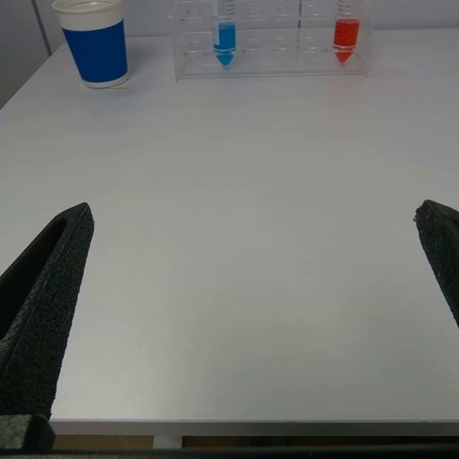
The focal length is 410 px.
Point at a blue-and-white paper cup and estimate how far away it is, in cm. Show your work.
Pixel: (91, 36)
Opposite edges: (69, 44), (125, 40)
Span in pixels = √((125 - 69)² + (44 - 40)²) = 56 px
Real span ≈ 6.4 cm
Depth = focal length · real span / span in pixels = 410 · 6.4 / 56 = 46.9 cm
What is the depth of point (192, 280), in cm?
27.3
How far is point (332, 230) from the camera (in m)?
0.303
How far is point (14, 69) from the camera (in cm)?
74.8
